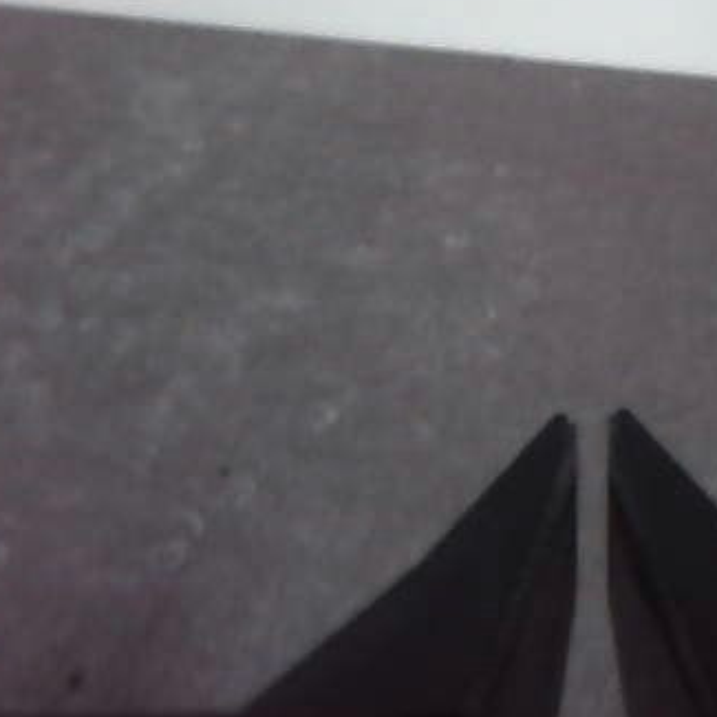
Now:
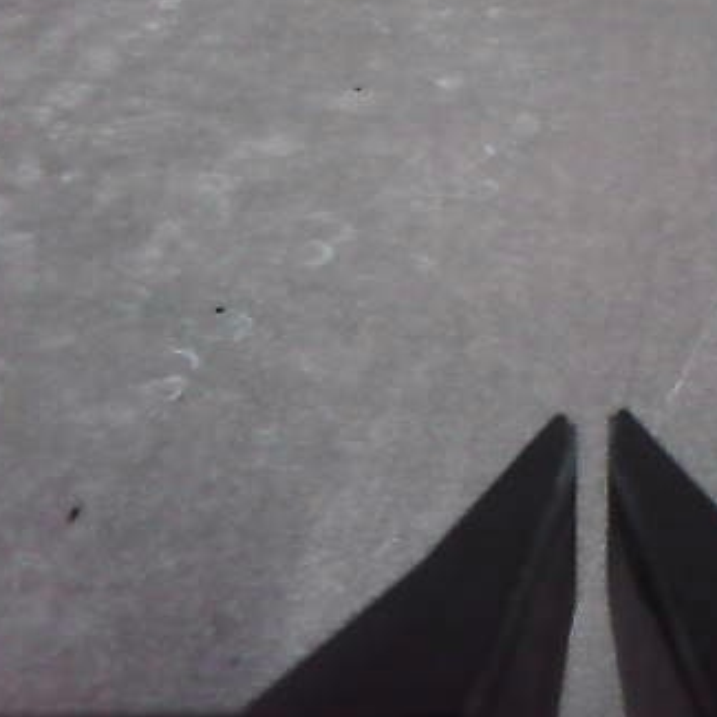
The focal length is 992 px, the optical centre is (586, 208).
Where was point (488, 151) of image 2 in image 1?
[490, 315]
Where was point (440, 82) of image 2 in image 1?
[447, 241]
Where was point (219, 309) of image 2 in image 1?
[224, 472]
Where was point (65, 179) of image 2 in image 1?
[83, 327]
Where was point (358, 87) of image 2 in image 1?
[370, 242]
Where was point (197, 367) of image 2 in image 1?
[200, 532]
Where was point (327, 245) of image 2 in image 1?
[331, 409]
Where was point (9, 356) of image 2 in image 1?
[19, 512]
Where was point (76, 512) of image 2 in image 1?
[77, 682]
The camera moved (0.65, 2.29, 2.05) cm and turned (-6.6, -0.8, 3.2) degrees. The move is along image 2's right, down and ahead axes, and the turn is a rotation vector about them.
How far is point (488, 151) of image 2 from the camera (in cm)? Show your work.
Same point in image 1: (490, 315)
Lens distortion: small
With the camera's turn undone = (490, 315) rotated by (6.6, 0.8, -3.2) degrees = (507, 205)
Shift in y = 205 - 151 = 54 px
Pixels from centre = 205 - 208 = -3 px
Depth = (focal length · move down - pixels from centre · move ahead) / shift = (992 · 2.29 - (-3) · 2.05) / 54 = (2271.68 - (-6.15)) / 54 = 2277.83 / 54 = 42.2 cm
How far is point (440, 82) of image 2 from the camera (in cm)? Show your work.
Same point in image 1: (447, 241)
Lens distortion: small
With the camera's turn undone = (447, 241) rotated by (6.6, 0.8, -3.2) degrees = (460, 134)
Shift in y = 134 - 82 = 52 px
Pixels from centre = 134 - 208 = -74 px
Depth = (focal length · move down - pixels from centre · move ahead) / shift = (992 · 2.29 - (-74) · 2.05) / 52 = (2271.68 - (-151.7)) / 52 = 2423.38 / 52 = 46.6 cm
